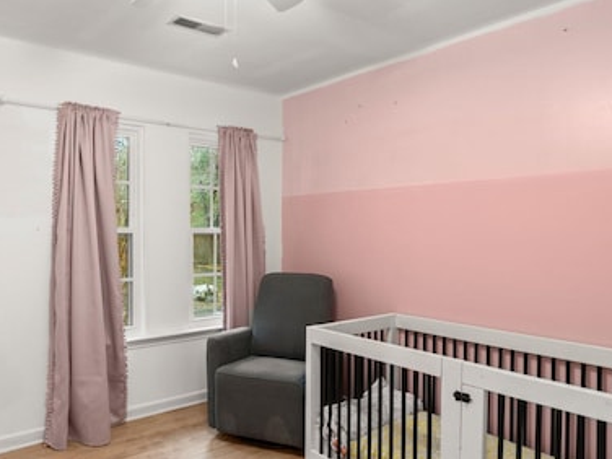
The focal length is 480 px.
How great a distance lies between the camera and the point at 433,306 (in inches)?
126

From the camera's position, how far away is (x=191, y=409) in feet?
11.5

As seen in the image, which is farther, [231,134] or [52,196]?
[231,134]

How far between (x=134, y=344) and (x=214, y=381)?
0.67m

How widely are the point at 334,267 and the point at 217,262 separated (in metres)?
0.94

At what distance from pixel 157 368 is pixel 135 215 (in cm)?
113

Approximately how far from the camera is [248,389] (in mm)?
2918

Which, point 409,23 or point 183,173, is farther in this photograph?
point 183,173

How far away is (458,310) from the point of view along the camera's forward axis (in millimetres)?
3094

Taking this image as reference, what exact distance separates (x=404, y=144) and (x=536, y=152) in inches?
32.2

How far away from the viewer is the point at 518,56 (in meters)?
2.89

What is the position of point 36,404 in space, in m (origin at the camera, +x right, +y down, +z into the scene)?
(-1.68, 1.10, 2.77)

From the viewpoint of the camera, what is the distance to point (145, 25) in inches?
105

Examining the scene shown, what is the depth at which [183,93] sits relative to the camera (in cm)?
356

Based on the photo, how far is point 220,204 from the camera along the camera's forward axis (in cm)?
371

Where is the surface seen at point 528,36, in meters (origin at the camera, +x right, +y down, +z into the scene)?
(1.16, -1.03, 2.85)

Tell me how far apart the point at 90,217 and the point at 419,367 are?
209cm

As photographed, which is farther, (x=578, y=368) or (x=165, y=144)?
(x=165, y=144)

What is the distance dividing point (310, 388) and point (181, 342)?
1.22m

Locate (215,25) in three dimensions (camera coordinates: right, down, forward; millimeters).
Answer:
(-525, -1161, 2721)

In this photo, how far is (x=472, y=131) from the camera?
10.1ft
